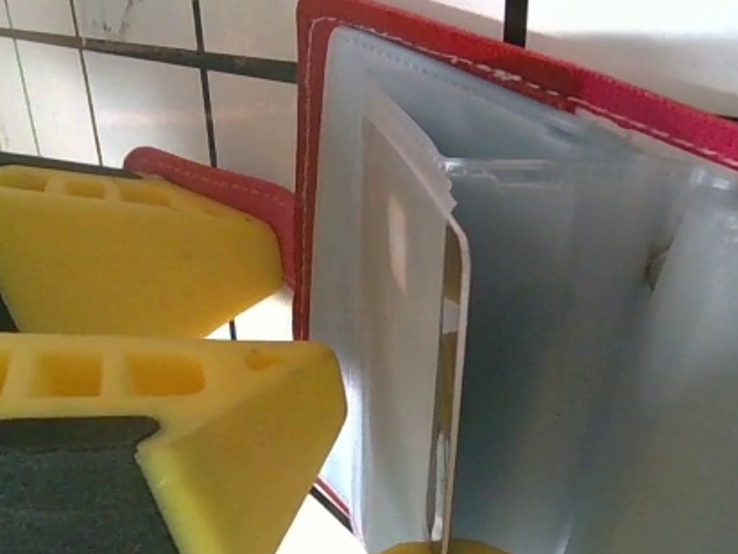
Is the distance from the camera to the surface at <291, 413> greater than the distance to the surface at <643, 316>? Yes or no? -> Yes
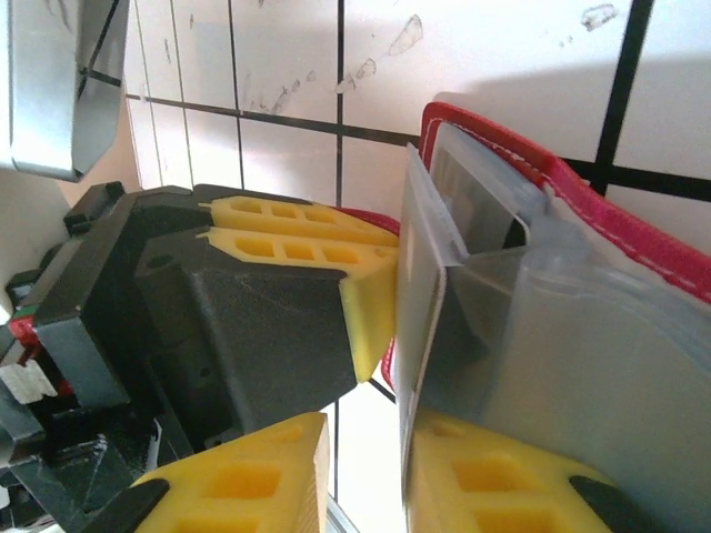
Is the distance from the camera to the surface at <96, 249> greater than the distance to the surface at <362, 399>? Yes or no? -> No
